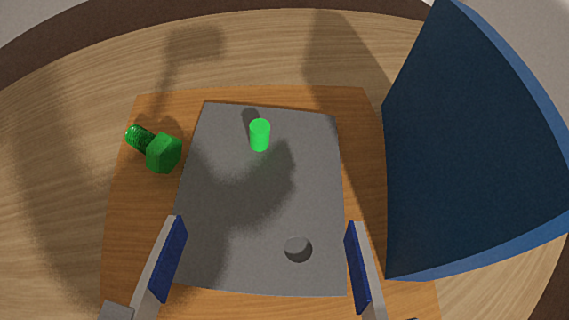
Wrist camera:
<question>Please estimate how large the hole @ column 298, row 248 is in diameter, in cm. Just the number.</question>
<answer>2.0</answer>
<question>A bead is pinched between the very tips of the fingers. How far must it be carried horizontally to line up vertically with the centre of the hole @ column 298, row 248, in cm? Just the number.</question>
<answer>2.6</answer>
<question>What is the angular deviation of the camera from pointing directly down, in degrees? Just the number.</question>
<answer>33</answer>
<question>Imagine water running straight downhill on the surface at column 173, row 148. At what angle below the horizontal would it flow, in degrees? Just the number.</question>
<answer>90</answer>
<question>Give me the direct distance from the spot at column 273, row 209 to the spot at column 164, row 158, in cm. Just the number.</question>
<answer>9.3</answer>
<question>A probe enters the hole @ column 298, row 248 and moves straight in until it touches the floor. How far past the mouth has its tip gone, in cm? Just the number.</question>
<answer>0.6</answer>
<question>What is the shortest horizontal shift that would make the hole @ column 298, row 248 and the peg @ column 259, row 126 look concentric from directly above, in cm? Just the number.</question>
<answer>9.2</answer>
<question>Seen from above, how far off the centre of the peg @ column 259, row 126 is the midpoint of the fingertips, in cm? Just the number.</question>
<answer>8.8</answer>
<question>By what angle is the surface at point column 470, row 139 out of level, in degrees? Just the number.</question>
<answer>90</answer>
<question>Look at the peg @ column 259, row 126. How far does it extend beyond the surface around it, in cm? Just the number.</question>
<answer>2.3</answer>
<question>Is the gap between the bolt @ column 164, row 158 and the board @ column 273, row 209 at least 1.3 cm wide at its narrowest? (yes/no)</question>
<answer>no</answer>
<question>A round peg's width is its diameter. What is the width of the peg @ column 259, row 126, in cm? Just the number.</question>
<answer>1.6</answer>
